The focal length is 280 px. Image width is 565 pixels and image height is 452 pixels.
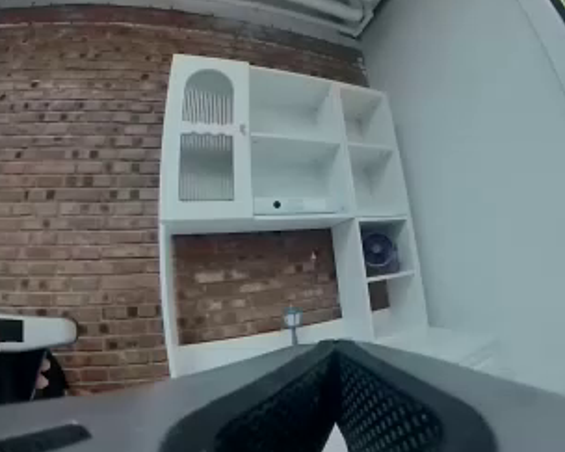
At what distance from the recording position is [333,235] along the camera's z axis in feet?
4.22

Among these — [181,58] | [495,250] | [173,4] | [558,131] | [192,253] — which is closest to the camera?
[558,131]

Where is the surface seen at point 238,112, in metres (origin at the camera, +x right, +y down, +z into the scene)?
(-0.173, -0.424, 1.021)

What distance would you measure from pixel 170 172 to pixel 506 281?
50.04 inches

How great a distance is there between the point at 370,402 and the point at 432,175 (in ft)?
4.37

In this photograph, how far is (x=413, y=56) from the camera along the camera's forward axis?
125.9 cm

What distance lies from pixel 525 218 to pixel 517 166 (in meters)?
0.20

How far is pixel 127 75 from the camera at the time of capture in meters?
1.27

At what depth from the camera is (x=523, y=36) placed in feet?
2.26

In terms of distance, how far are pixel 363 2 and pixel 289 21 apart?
0.49 m

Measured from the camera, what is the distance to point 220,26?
58.49 inches

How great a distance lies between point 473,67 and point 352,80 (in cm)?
90.1

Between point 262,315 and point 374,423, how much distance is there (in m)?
1.21

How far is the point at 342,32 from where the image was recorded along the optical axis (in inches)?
67.63

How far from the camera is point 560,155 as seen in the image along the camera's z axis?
0.64 metres

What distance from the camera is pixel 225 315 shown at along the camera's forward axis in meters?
1.19

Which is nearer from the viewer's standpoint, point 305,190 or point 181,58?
point 181,58

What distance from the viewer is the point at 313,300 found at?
4.311 ft

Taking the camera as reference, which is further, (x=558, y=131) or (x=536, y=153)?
(x=536, y=153)

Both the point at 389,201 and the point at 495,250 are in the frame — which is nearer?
the point at 495,250

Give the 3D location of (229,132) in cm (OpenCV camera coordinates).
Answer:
(-19.8, -33.4, 99.7)

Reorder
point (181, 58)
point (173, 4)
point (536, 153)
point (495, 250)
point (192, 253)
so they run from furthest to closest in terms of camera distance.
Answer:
point (173, 4)
point (192, 253)
point (181, 58)
point (495, 250)
point (536, 153)

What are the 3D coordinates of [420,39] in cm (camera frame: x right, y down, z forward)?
(71.0, -100.5, 120.0)
